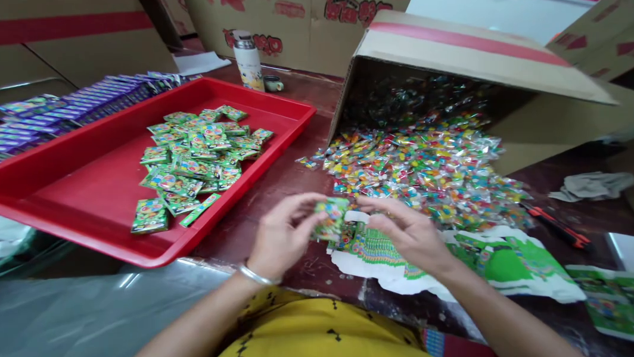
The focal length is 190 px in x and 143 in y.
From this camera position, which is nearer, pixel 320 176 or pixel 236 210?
pixel 236 210

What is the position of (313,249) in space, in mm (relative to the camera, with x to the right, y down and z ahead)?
(-6, 180, 360)

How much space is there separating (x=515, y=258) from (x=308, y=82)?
939 mm

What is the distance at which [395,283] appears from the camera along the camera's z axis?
1.014 feet

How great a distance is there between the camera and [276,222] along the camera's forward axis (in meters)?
0.224

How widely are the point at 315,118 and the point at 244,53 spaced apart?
0.296 m

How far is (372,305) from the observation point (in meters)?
0.307

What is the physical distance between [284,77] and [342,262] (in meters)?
0.879

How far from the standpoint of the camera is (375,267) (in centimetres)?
32.7

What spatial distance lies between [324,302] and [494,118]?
62.7 centimetres

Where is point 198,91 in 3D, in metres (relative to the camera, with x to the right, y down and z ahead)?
(-0.329, -0.324, 0.544)

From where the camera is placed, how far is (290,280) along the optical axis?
325mm

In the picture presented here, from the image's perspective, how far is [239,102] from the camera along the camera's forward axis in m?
0.604

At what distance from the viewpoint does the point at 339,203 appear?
26.8 cm

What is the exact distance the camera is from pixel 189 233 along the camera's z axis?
0.289 meters

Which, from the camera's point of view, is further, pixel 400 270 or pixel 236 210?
pixel 236 210

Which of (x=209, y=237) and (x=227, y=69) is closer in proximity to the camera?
(x=209, y=237)

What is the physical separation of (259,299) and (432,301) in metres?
0.308

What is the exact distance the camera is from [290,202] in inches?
9.39

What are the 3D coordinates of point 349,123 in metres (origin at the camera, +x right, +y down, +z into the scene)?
(0.097, -0.215, 0.547)

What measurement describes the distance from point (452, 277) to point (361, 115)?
1.861ft
